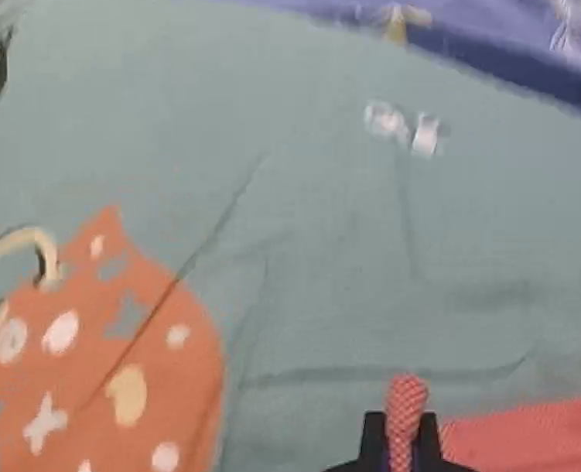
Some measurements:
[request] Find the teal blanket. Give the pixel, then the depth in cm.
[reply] (342,224), 18.6 centimetres
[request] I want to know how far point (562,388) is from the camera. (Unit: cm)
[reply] Roughly 14.9 centimetres from the viewpoint.
